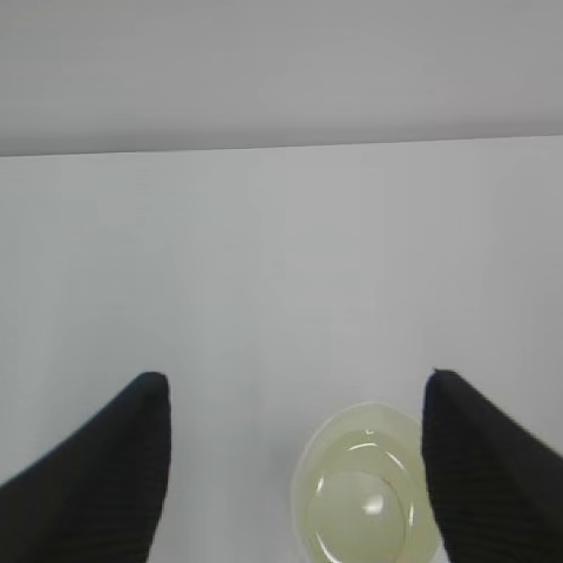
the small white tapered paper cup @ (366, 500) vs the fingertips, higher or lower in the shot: lower
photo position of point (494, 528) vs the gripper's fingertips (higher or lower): lower
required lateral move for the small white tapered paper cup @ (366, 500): right
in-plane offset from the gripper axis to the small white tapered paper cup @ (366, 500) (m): right by 0.040, then down by 0.158
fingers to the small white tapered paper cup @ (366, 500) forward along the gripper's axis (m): 0.144
